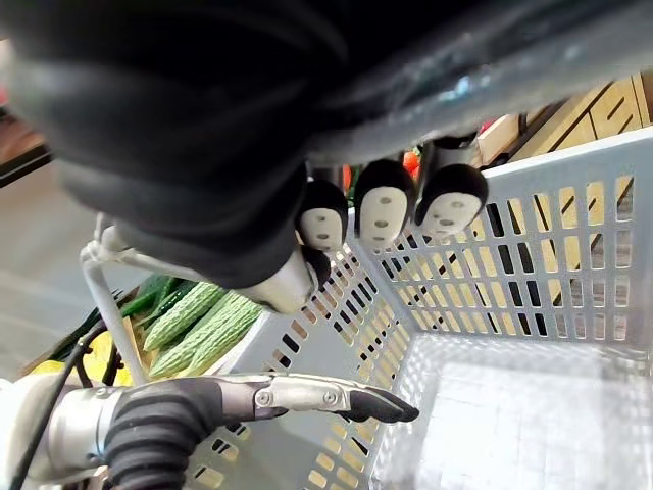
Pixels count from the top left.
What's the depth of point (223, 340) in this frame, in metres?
about 0.534 m

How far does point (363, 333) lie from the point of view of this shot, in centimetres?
about 32.3 cm

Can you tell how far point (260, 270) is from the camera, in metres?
about 0.081 m

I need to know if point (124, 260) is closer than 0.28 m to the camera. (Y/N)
Y

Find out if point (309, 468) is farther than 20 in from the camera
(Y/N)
N

